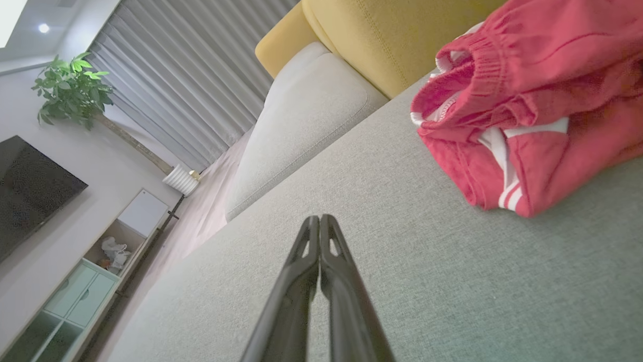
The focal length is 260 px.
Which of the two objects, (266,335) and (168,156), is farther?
(168,156)

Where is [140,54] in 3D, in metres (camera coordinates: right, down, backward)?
(-2.336, -1.637, -3.380)

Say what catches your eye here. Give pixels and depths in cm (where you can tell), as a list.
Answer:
- garment (539, 102): 15.0 cm
- low cabinet (84, 287): 180.5 cm
- TV (15, 192)
- plant (71, 89): 272.4 cm

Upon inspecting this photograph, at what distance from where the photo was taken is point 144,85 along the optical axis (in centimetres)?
356.3

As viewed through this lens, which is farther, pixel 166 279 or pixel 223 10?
pixel 223 10

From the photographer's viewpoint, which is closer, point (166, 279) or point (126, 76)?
point (166, 279)

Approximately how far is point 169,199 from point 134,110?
4.817 ft

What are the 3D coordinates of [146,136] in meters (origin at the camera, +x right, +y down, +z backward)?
(-2.525, -0.642, -3.739)

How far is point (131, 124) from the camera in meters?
3.635

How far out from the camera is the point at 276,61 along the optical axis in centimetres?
274.6

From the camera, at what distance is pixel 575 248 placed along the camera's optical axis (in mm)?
139

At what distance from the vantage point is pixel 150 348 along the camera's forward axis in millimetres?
370

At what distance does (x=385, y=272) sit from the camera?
202 mm

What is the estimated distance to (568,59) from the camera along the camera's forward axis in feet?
0.465

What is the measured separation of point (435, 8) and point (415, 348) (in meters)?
0.532

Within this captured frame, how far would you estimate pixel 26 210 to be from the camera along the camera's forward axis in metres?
1.966

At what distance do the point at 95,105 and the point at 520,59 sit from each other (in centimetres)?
400.8

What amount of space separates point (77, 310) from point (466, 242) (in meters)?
2.552
